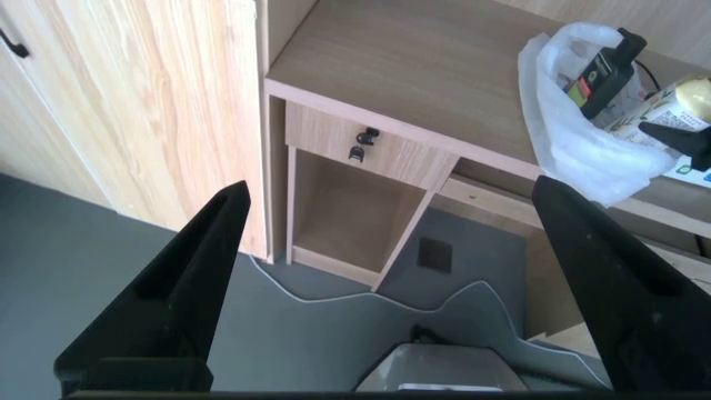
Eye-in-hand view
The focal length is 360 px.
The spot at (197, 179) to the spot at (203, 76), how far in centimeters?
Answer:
32.5 cm
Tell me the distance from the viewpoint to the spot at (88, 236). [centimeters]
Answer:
113.3 cm
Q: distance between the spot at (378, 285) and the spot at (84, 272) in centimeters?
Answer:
87.9 cm
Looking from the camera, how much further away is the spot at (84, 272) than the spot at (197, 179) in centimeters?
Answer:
24.2 cm
